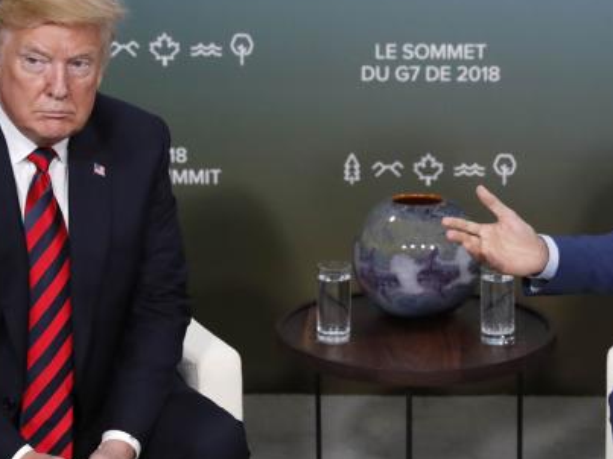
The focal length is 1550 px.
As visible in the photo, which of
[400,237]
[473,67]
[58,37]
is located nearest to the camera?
[58,37]

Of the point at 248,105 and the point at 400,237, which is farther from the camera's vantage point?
the point at 248,105

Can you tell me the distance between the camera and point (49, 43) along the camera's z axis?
2.50 metres

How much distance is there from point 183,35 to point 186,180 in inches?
14.8

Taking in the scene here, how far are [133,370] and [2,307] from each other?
0.80 feet

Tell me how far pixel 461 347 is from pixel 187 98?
131cm

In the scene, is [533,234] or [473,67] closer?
[533,234]

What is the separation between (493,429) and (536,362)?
108 centimetres

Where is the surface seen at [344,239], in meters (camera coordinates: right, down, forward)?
(0.10, 0.03, 4.01)

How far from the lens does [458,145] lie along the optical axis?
391cm

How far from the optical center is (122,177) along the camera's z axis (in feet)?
8.73

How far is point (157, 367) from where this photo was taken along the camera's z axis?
265 cm

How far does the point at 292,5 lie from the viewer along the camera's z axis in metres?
3.87

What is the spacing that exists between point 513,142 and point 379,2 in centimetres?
49

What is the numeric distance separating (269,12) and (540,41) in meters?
0.68

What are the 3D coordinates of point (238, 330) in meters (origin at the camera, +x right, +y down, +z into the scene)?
(-0.18, 0.27, 4.12)

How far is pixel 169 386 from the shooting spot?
268 cm

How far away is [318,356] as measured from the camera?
9.39 ft

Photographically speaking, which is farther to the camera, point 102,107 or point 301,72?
point 301,72

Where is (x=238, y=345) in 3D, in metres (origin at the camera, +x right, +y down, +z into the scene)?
(-0.18, 0.31, 4.14)

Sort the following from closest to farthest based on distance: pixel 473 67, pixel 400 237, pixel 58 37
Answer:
pixel 58 37 → pixel 400 237 → pixel 473 67

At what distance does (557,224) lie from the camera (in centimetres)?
395

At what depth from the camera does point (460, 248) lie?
9.74ft
